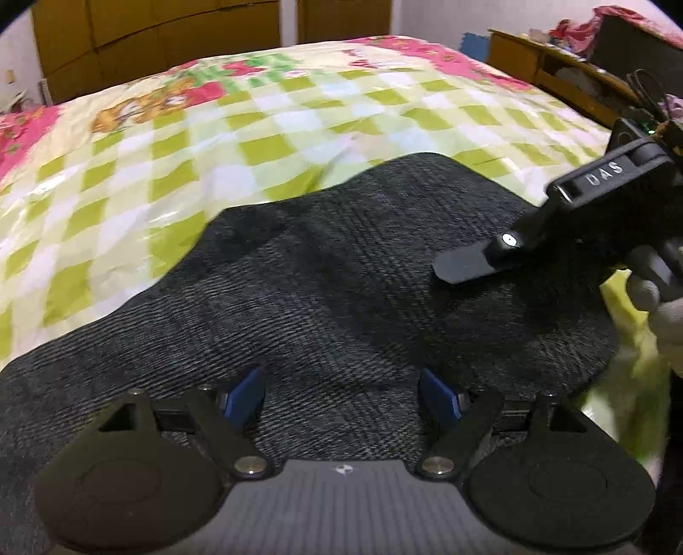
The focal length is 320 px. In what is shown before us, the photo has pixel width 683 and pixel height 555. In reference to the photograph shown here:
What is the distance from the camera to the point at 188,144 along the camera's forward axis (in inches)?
13.05

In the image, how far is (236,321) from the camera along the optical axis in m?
0.162

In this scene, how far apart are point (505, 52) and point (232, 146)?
158.7cm

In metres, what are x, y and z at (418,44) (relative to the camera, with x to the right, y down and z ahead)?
(0.296, -0.998, 0.938)

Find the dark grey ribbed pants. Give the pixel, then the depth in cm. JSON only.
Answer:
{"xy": [341, 273], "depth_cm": 17.5}

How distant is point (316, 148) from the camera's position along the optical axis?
1.021ft

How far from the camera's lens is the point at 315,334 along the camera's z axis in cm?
16.1

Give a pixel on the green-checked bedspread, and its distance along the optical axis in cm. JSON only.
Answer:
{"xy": [213, 141], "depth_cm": 32.9}

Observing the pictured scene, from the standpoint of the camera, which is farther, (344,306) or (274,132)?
(274,132)

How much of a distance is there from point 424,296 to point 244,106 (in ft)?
1.367

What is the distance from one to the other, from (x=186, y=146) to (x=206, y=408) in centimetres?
36.2

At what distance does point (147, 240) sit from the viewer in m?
0.220

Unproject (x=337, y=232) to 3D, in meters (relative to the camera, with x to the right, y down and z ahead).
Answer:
(-0.004, -0.039, 0.186)

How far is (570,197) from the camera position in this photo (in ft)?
0.315

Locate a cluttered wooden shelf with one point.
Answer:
[567,64]

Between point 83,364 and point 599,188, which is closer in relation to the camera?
point 599,188

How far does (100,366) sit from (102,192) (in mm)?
256

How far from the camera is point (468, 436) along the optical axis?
0.070 metres

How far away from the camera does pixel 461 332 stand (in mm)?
154

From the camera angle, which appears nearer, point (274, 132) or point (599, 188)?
point (599, 188)
